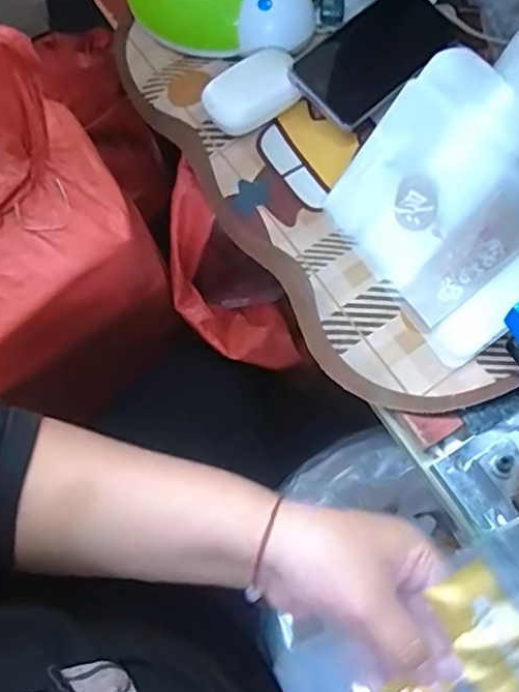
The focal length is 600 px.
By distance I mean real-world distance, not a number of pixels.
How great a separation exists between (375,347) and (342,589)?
0.660 feet

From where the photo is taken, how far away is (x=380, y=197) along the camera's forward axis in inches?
18.74

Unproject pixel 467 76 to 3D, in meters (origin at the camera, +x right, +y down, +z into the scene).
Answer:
(0.152, -0.195, 0.432)

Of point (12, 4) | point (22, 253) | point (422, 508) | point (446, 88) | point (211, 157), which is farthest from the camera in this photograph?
point (12, 4)

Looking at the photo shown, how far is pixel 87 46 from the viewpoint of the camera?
817 mm

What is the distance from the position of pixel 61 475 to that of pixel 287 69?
38.2 centimetres

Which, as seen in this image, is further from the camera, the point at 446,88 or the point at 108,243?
the point at 108,243

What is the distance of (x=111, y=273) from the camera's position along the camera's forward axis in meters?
0.522

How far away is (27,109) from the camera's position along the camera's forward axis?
0.438m

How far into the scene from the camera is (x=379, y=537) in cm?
32.9

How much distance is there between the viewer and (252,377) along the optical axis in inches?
35.26

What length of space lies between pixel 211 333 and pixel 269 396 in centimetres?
31.2

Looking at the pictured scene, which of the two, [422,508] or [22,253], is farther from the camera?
[422,508]

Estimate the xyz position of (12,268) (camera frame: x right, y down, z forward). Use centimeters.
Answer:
(-18.6, -5.8, 47.7)

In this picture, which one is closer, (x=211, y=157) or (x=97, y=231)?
(x=97, y=231)

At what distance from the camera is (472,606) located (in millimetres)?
329

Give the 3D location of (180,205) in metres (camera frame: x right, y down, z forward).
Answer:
(-0.079, -0.143, 0.629)

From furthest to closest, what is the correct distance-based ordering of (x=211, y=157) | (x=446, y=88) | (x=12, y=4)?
(x=12, y=4), (x=211, y=157), (x=446, y=88)

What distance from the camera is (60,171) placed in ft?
1.602

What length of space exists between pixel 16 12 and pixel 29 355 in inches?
41.37

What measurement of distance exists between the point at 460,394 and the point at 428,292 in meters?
0.084

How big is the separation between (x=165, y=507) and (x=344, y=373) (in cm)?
18.3

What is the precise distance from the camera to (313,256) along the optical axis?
49.4 cm
